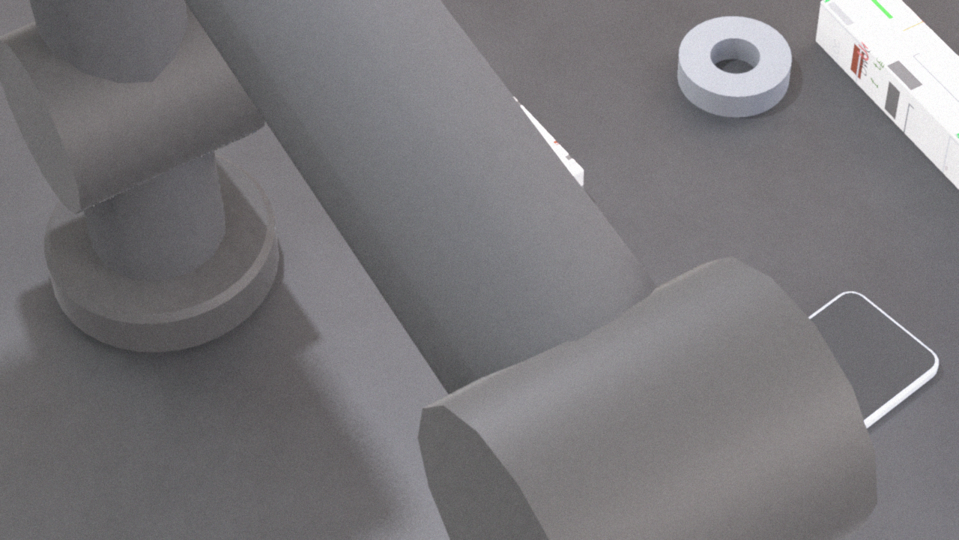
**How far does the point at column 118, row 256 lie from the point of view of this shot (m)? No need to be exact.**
It's about 1.3m away.

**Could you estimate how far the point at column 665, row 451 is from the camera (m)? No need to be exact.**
0.7m, roughly.

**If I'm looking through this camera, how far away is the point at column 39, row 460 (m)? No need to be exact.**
I'd estimate 1.3m.

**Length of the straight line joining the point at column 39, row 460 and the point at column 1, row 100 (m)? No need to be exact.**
I get 0.3m.

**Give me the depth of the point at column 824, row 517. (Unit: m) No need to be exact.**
Maybe 0.7m.

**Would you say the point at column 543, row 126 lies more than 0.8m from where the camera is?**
Yes.

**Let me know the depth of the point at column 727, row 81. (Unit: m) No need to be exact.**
I'd say 1.4m.

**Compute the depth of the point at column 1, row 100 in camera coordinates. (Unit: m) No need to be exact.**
I'd say 1.5m.

